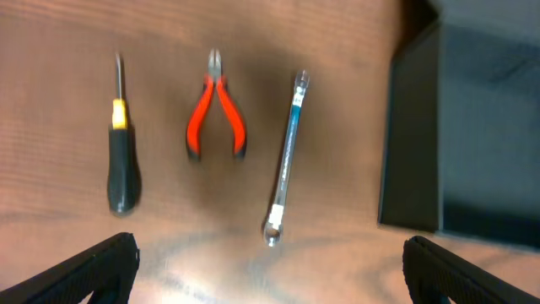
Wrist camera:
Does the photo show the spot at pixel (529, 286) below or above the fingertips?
below

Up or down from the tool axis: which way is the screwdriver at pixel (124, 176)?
down

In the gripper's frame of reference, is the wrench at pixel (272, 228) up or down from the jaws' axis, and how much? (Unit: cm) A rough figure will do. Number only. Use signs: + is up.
-10

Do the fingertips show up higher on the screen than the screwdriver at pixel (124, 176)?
no

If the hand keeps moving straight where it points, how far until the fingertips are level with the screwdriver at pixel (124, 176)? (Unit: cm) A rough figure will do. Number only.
12

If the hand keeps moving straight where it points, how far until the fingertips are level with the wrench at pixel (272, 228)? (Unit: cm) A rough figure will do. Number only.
12

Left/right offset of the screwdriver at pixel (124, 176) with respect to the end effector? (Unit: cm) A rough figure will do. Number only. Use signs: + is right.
-12

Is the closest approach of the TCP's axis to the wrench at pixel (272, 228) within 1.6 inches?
no

